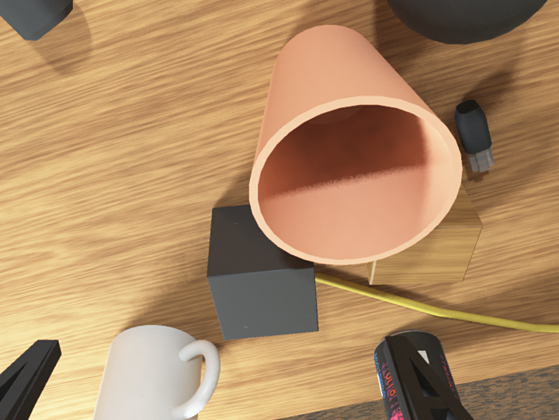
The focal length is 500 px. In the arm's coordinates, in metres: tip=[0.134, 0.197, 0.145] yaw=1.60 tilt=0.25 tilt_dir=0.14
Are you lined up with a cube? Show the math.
Cube: pixel (257, 280)
Where the gripper would land: (236, 41)
Error right in the image ~ 0.007 m
Error up in the image ~ -0.102 m
Image right, in the arm's axes = (cos(yaw), sin(yaw)) = (cos(1.60), sin(1.60)) = (-0.029, 1.000)
Image up, in the arm's axes = (-sin(yaw), cos(yaw)) = (-1.000, -0.029)
Move = error right * image right + error up * image up = 0.007 * (-0.029, 1.000) + (-0.102) * (-1.000, -0.029) = (0.102, 0.010) m
Target = tip + move = (0.134, 0.197) + (0.102, 0.010) = (0.236, 0.207) m
Distance to move = sqrt(0.102**2 + 0.010**2) = 0.102 m
Lined up (within 0.02 m)? 0.102 >= 0.02, so no
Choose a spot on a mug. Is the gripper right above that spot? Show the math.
Mug: pixel (157, 376)
Where the gripper would land: (236, 41)
Error right in the image ~ -0.061 m
Error up in the image ~ -0.211 m
Image right, in the arm's axes = (cos(yaw), sin(yaw)) = (cos(1.60), sin(1.60)) = (-0.029, 1.000)
Image up, in the arm's axes = (-sin(yaw), cos(yaw)) = (-1.000, -0.029)
Move = error right * image right + error up * image up = -0.061 * (-0.029, 1.000) + (-0.211) * (-1.000, -0.029) = (0.213, -0.055) m
Target = tip + move = (0.134, 0.197) + (0.213, -0.055) = (0.347, 0.142) m
Distance to move = sqrt(0.213**2 + (-0.055)**2) = 0.220 m
Lined up (within 0.02 m)? 0.220 >= 0.02, so no
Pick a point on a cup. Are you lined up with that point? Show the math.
Cup: pixel (348, 154)
Where the gripper would land: (236, 41)
Error right in the image ~ 0.052 m
Error up in the image ~ -0.044 m
Image right, in the arm's axes = (cos(yaw), sin(yaw)) = (cos(1.60), sin(1.60)) = (-0.029, 1.000)
Image up, in the arm's axes = (-sin(yaw), cos(yaw)) = (-1.000, -0.029)
Move = error right * image right + error up * image up = 0.052 * (-0.029, 1.000) + (-0.044) * (-1.000, -0.029) = (0.042, 0.053) m
Target = tip + move = (0.134, 0.197) + (0.042, 0.053) = (0.176, 0.250) m
Distance to move = sqrt(0.042**2 + 0.053**2) = 0.068 m
Lined up (within 0.02 m)? 0.068 >= 0.02, so no
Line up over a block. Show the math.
Block: pixel (434, 250)
Where the gripper would land: (236, 41)
Error right in the image ~ 0.103 m
Error up in the image ~ -0.099 m
Image right, in the arm's axes = (cos(yaw), sin(yaw)) = (cos(1.60), sin(1.60)) = (-0.029, 1.000)
Image up, in the arm's axes = (-sin(yaw), cos(yaw)) = (-1.000, -0.029)
Move = error right * image right + error up * image up = 0.103 * (-0.029, 1.000) + (-0.099) * (-1.000, -0.029) = (0.096, 0.106) m
Target = tip + move = (0.134, 0.197) + (0.096, 0.106) = (0.230, 0.303) m
Distance to move = sqrt(0.096**2 + 0.106**2) = 0.143 m
Lined up before the move (within 0.02 m)? 0.143 >= 0.02, so no
